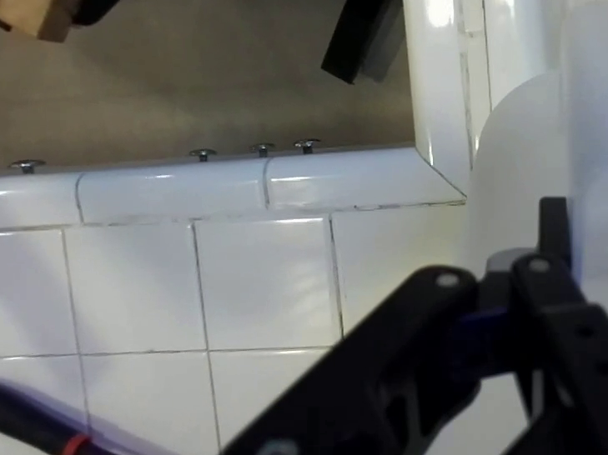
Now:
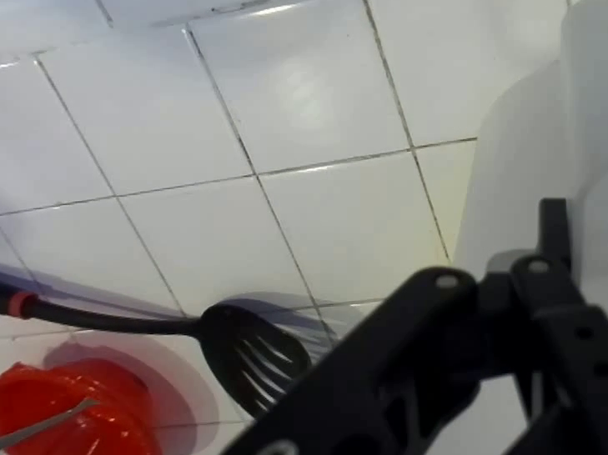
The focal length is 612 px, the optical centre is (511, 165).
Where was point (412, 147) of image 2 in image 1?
hidden
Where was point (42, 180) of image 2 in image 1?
[145, 327]
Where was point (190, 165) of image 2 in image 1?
[287, 330]
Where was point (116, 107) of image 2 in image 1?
[242, 271]
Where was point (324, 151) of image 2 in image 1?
hidden
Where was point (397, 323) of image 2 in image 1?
on the gripper
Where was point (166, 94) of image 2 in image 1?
[290, 267]
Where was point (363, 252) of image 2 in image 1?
hidden
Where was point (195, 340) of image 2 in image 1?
out of view
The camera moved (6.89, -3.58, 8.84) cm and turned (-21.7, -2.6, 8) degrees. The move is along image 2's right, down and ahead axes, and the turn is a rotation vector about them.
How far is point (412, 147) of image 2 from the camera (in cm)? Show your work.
Match in image 1: hidden, so can't triangulate
Depth: about 37.9 cm
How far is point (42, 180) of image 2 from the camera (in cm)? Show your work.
Match in image 1: (145, 327)
Lens distortion: small
With the camera's turn undone = (145, 327) rotated by (21.7, 2.6, -8) degrees = (204, 135)
Parallax in x = 204 - 42 = 162 px
Pixels from centre = 204 - 511 = -307 px
Depth = (focal length * move right - pixels from centre * move ahead) / parallax = (612 * 6.89 - (-307) * 8.84) / 162 = (4216.68 - (-2713.88)) / 162 = 6930.56 / 162 = 42.8 cm
